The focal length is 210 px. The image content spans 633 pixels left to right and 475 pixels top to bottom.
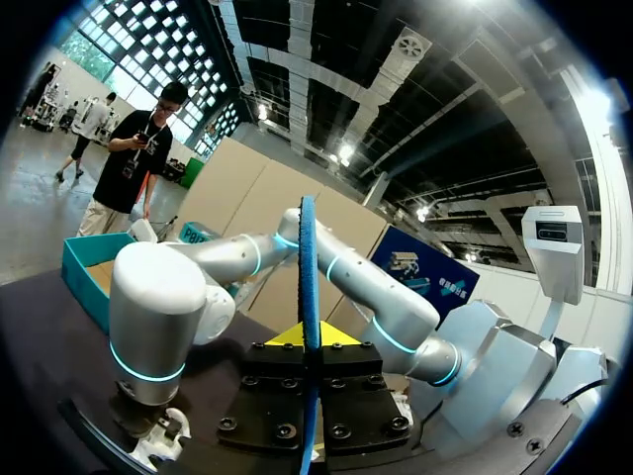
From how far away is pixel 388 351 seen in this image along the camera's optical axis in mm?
348

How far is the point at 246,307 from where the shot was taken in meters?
2.306

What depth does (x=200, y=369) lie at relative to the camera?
19.74 inches

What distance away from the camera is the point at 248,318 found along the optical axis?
1040 mm

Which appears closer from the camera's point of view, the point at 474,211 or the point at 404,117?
the point at 404,117

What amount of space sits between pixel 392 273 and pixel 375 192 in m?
5.849

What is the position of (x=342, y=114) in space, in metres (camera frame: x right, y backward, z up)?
(0.849, -5.433, 3.879)

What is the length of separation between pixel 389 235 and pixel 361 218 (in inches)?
15.31

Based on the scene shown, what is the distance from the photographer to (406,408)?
164.6 cm

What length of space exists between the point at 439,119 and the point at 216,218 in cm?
511.3

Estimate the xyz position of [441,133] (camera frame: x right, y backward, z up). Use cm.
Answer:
(308.0, -387.3, 265.7)

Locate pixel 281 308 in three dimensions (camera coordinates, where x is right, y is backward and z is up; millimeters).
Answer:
(-378, -2282, -747)

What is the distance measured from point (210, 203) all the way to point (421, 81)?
4.708m

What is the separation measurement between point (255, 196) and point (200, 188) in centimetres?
78.9

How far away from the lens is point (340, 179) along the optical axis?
813.2 cm

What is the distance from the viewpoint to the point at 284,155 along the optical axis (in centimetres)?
785.4

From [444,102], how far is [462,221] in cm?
469.1

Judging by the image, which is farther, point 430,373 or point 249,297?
point 249,297

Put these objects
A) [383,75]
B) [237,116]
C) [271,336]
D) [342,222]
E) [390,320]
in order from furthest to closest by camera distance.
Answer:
[237,116]
[383,75]
[342,222]
[271,336]
[390,320]

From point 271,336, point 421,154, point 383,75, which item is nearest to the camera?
point 271,336

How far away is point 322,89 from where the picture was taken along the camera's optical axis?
4.730 m

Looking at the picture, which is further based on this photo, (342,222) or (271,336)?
(342,222)

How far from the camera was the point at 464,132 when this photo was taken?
3.146m
